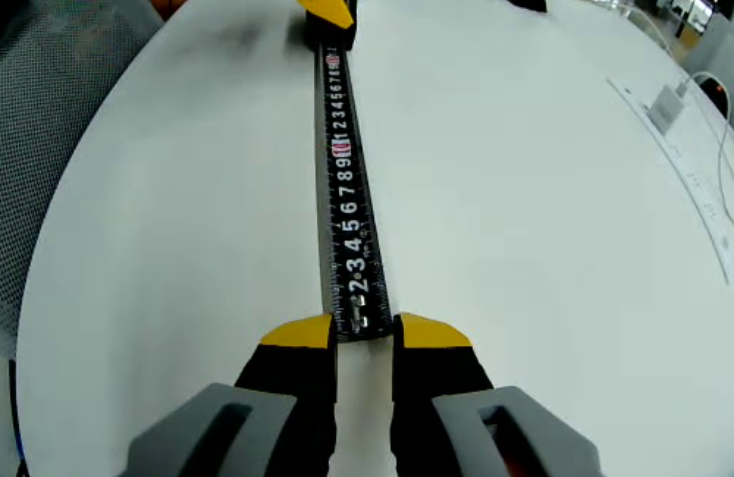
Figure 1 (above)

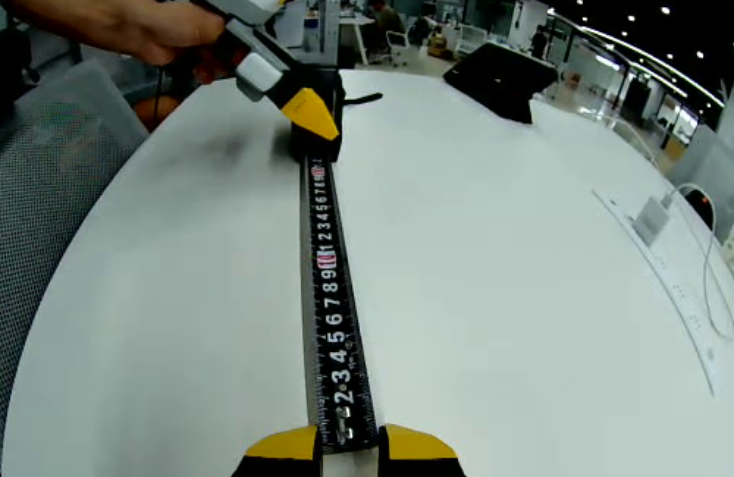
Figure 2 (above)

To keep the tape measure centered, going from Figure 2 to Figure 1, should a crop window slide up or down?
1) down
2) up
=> 2) up
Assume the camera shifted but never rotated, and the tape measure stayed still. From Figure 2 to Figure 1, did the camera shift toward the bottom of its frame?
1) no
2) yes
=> 2) yes
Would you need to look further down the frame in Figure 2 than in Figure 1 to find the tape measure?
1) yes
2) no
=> 1) yes
